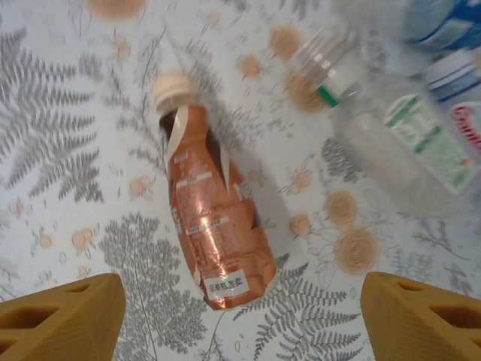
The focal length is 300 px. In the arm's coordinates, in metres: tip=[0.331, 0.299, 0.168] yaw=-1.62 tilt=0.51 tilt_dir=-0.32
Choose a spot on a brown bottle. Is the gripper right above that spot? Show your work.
Brown bottle: pixel (214, 233)
Where the gripper would land: (221, 239)
Error right in the picture ≈ -0.004 m
Error up in the picture ≈ 0.004 m
Picture right, in the arm's axes = (cos(yaw), sin(yaw)) = (cos(-1.62), sin(-1.62)) = (-0.049, -0.999)
Picture up, in the arm's axes = (-sin(yaw), cos(yaw)) = (0.999, -0.049)
Move = error right * picture right + error up * picture up = -0.004 * (-0.049, -0.999) + 0.004 * (0.999, -0.049) = (0.004, 0.004) m
New position = tip + move = (0.331, 0.299) + (0.004, 0.004) = (0.335, 0.303) m
Length of the move = sqrt(0.004^2 + 0.004^2) = 0.006 m
Lined up (within 0.02 m)? 0.006 < 0.02, so yes
